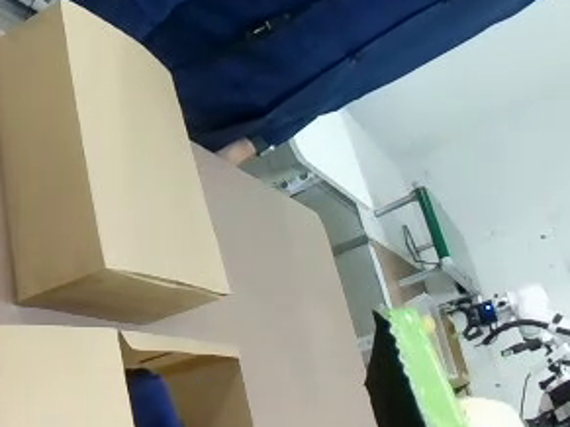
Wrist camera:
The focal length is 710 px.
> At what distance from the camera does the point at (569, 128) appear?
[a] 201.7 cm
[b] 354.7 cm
b
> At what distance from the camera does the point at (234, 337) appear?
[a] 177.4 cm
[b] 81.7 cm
b
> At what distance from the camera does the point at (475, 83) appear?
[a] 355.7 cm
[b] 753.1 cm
a
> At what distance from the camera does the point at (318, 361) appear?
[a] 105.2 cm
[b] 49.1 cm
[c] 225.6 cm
a
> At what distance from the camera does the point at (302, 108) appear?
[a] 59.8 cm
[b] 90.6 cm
b
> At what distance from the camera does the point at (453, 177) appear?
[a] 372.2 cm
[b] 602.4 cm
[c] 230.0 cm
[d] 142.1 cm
a
